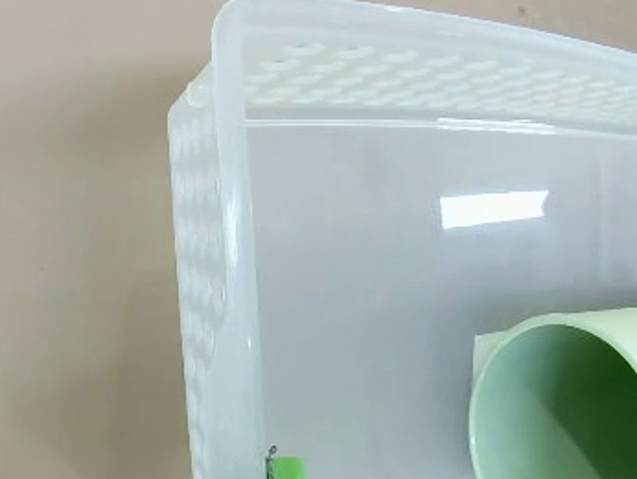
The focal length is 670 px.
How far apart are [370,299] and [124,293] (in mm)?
89

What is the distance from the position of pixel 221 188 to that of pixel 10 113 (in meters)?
0.127

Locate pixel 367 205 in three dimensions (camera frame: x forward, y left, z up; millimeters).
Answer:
(242, -18, 13)

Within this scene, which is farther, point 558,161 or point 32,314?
point 558,161

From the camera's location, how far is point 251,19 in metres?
0.124

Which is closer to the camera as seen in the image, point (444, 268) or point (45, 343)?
point (45, 343)

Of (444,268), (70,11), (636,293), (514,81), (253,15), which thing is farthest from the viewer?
(636,293)

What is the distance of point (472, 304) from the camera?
261mm

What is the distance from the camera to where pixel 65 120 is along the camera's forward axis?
215 mm

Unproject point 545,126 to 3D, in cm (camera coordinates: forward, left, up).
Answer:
(26.5, -9.5, 4.8)

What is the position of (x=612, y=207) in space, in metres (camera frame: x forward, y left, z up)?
(0.283, -0.133, 0.017)

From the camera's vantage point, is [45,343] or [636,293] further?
[636,293]

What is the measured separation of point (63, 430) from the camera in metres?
0.222

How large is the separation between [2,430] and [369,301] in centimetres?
14.3

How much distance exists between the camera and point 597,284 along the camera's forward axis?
0.283 metres

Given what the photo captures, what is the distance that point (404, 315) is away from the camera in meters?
0.251

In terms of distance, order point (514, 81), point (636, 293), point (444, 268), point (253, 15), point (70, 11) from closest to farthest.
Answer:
point (253, 15) < point (514, 81) < point (70, 11) < point (444, 268) < point (636, 293)

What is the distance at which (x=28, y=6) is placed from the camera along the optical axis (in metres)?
0.207

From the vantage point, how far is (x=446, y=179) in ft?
0.830

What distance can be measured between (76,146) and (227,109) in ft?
0.378

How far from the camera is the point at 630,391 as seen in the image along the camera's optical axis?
26.1 cm

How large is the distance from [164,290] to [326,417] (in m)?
0.077

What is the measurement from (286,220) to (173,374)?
2.70 inches
